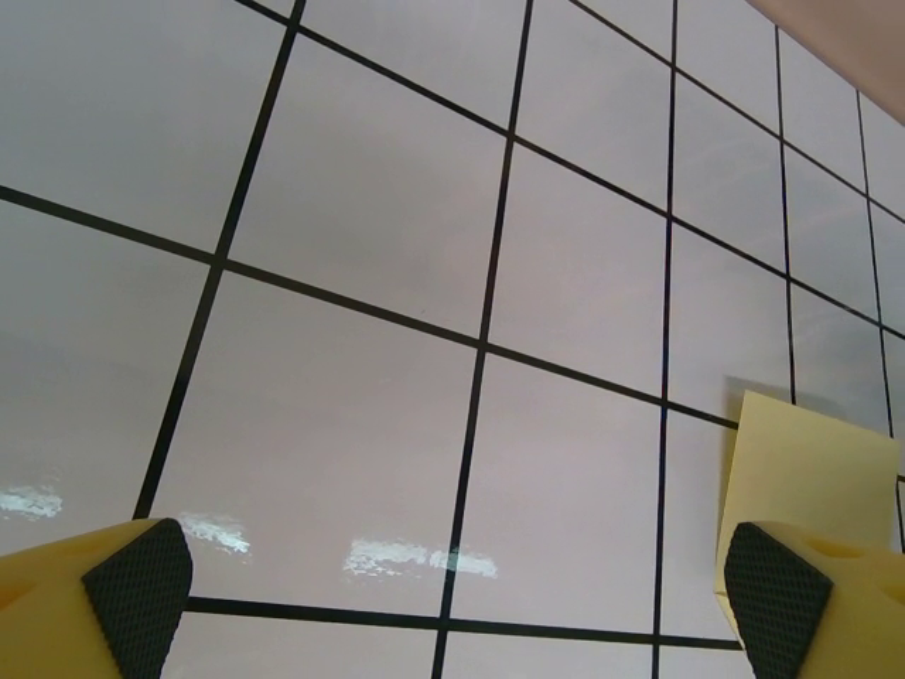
[request] Quick one: fingertip distance to the pale yellow paper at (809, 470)?
[reply] 274 mm.
